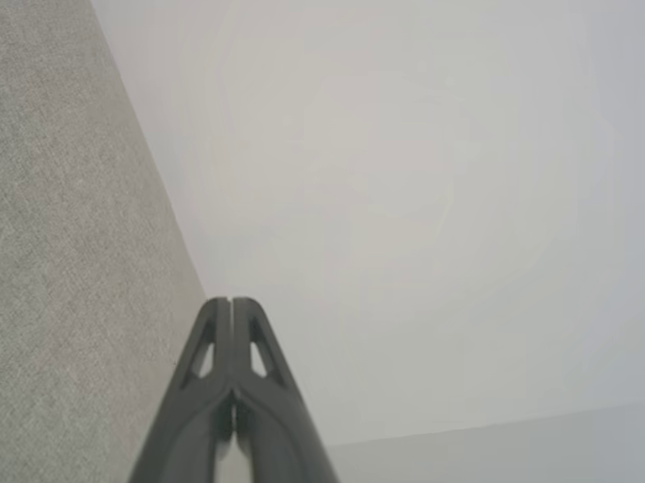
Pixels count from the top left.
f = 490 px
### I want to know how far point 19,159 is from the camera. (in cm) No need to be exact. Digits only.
23

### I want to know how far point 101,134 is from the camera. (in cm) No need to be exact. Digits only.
34

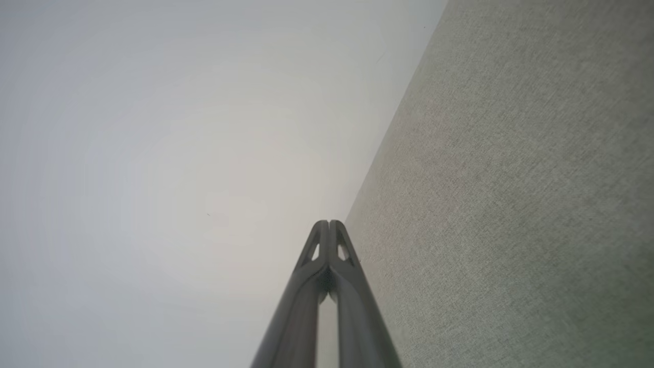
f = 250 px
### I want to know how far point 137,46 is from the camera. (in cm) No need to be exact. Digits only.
41

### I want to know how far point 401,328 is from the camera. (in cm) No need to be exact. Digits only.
23

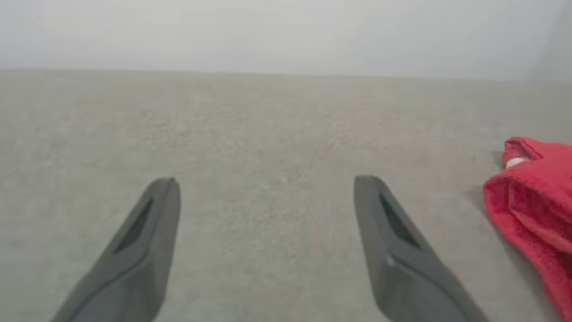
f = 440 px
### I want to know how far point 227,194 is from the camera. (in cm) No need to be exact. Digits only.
23

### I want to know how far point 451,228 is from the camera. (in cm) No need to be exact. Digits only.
24

